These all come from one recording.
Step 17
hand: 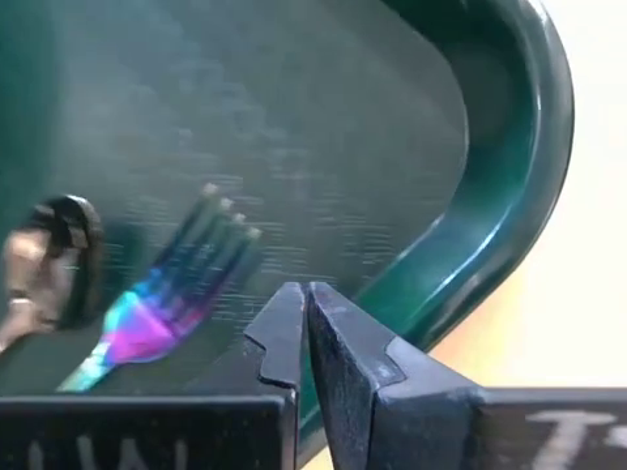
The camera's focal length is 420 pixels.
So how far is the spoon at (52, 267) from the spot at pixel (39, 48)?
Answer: 9.0 cm
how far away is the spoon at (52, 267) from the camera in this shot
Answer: 14.4 cm
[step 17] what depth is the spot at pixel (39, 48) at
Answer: 16.0 cm
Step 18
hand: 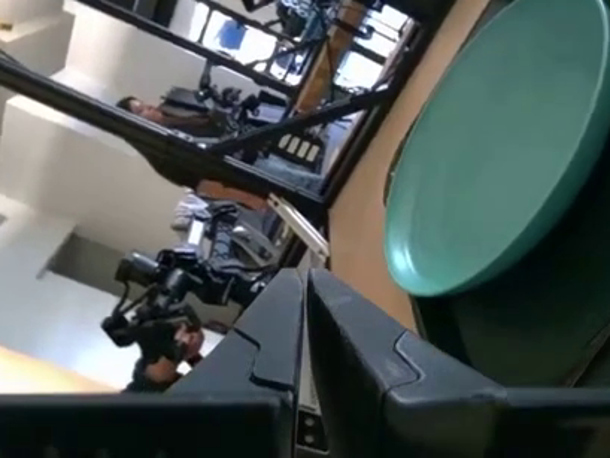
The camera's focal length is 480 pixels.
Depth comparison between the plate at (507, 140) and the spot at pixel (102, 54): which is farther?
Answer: the spot at pixel (102, 54)
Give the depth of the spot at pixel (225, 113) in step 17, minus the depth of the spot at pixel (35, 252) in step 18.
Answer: -347.1 cm
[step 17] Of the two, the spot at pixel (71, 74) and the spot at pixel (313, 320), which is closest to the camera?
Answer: the spot at pixel (313, 320)
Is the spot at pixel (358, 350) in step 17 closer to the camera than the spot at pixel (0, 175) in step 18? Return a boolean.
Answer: true
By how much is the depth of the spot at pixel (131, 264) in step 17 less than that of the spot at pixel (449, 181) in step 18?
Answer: 28.4 cm
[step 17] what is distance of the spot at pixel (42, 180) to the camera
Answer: 15.6 cm
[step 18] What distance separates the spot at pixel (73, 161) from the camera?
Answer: 365.0 cm
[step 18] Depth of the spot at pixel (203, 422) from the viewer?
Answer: 3.5 cm
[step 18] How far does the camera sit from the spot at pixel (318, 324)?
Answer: 8.9 cm
